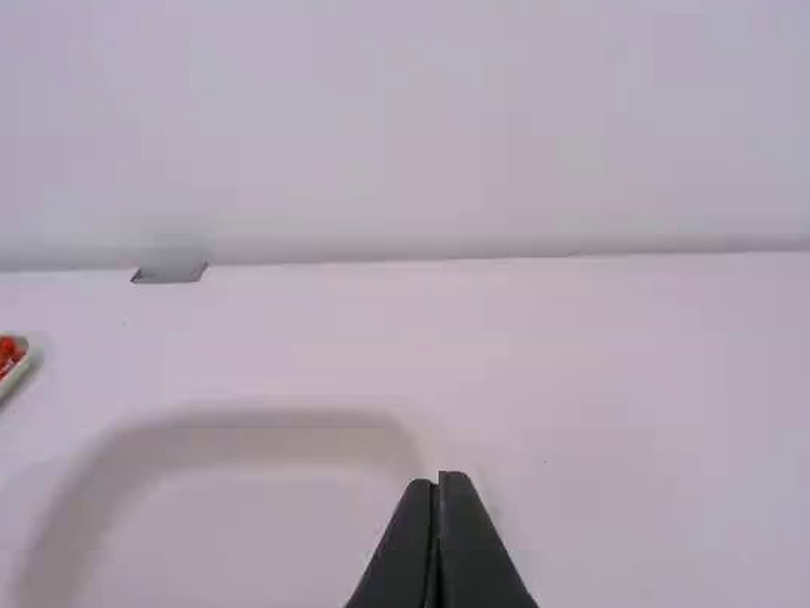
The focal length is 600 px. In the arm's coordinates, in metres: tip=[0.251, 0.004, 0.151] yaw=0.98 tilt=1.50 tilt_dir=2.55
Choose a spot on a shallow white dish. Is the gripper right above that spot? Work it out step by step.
Shallow white dish: pixel (206, 529)
Where the gripper would land: below the picture
Offset right in the picture ≈ -0.128 m
Offset up in the picture ≈ 0.146 m
Picture right, in the arm's axes = (cos(yaw), sin(yaw)) = (cos(0.98), sin(0.98)) = (0.557, 0.830)
Picture up, in the arm's axes = (-sin(yaw), cos(yaw)) = (-0.830, 0.557)
Move = offset right · picture right + offset up · picture up = -0.128 · (0.557, 0.830) + 0.146 · (-0.830, 0.557) = (-0.192, -0.025) m
Target = tip + move = (0.251, 0.004) + (-0.192, -0.025) = (0.059, -0.021) m
Length of the move = √((-0.192)² + (-0.025)²) = 0.194 m
Lined up (within 0.02 m)? 0.194 ≥ 0.02, so no
